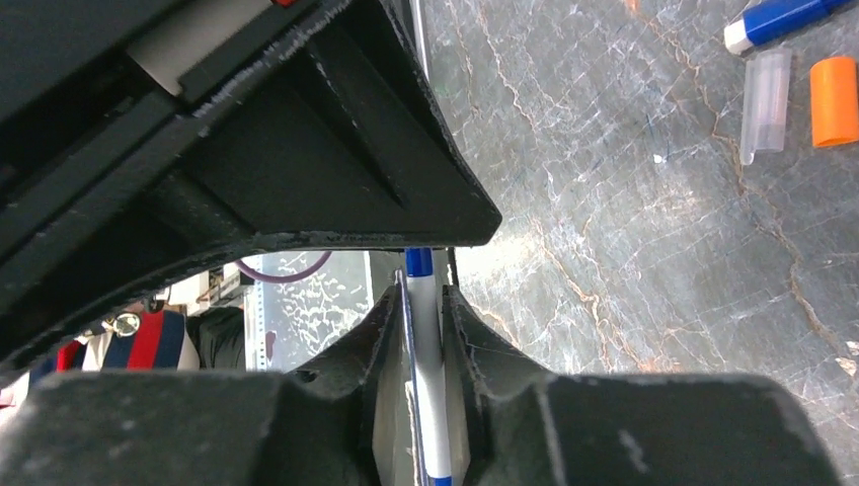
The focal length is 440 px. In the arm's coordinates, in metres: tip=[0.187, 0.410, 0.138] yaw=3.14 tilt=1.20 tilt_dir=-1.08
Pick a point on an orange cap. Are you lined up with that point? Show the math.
Orange cap: at (833, 71)
Spot straight below the gripper: (616, 287)
Error right in the picture ≈ 0.092 m
Error up in the picture ≈ 0.079 m
Picture right, in the arm's axes = (cos(yaw), sin(yaw)) = (cos(3.14), sin(3.14)) = (-1.000, 0.002)
Picture up, in the arm's axes = (-sin(yaw), cos(yaw)) = (-0.002, -1.000)
Move = error right * picture right + error up * picture up = 0.092 * (-1.000, 0.002) + 0.079 * (-0.002, -1.000) = (-0.092, -0.079) m
Target = tip + move = (0.187, 0.410) + (-0.092, -0.079) = (0.095, 0.331) m
Distance to move = sqrt((-0.092)^2 + (-0.079)^2) = 0.121 m
Lined up (within 0.02 m)? 0.121 >= 0.02, so no
